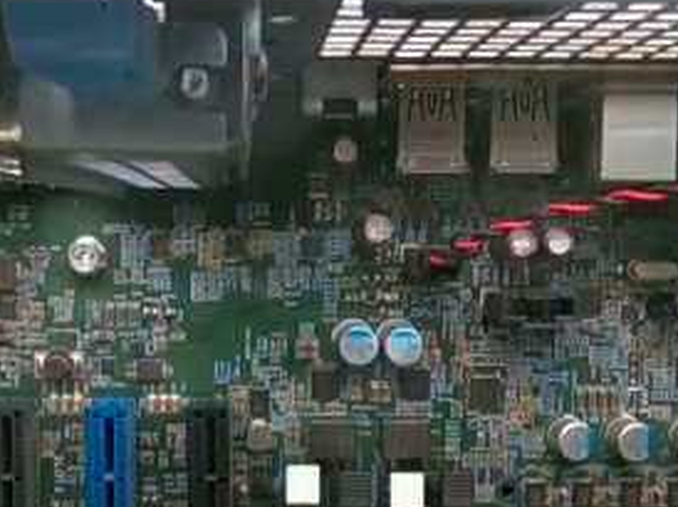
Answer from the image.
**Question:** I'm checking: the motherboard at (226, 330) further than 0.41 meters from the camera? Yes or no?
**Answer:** no

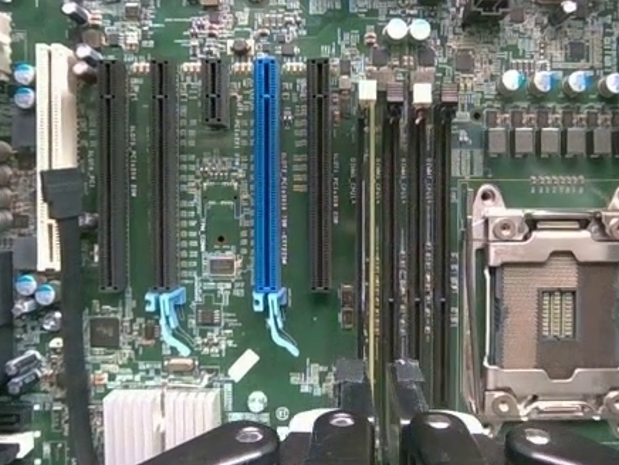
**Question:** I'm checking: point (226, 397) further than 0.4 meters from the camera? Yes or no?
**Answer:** no

